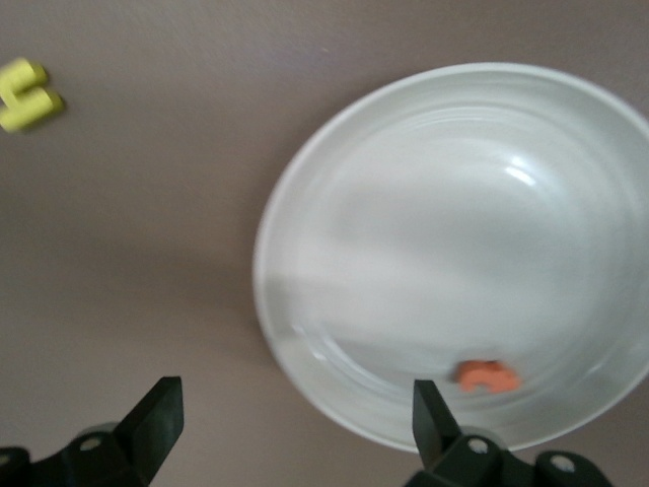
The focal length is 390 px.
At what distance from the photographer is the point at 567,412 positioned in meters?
0.21

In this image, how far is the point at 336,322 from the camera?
217 mm

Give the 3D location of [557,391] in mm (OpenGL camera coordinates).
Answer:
(124, -79, -210)

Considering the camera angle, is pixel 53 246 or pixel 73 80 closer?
pixel 73 80

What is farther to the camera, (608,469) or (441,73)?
(608,469)

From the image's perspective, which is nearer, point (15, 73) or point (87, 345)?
point (15, 73)

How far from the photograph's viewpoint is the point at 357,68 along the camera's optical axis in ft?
0.60

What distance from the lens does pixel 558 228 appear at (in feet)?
0.63

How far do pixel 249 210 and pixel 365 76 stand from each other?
89 millimetres

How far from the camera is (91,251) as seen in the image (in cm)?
22.8

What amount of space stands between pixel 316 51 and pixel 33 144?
0.16 m

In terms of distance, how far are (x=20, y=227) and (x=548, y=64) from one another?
293 millimetres

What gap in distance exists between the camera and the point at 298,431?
0.25 m

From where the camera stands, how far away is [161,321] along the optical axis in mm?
238

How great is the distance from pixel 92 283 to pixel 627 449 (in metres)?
0.34

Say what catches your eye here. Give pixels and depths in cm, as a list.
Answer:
- beige plate (335,183): 18.9 cm

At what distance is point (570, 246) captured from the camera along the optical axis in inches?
7.58

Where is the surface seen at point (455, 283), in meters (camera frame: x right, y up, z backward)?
(0.068, -0.020, -0.206)
